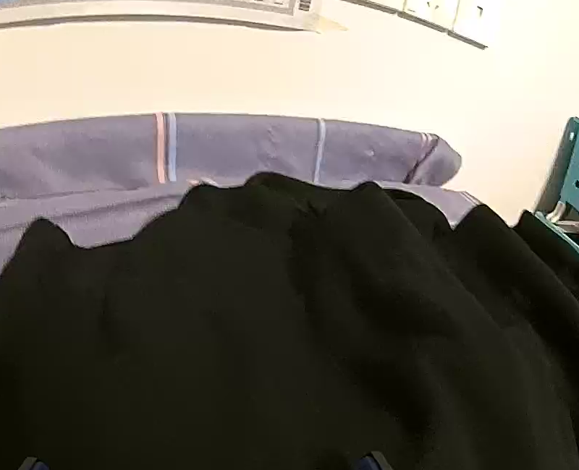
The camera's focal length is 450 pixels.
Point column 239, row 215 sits two hundred forty-nine millimetres from the camera.
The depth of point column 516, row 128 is six hundred fifty-eight millimetres.
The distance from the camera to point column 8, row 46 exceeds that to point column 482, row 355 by one hundred thirty-five millimetres.
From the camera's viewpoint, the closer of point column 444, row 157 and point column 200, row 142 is point column 200, row 142.
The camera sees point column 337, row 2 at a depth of four hundred ten millimetres.
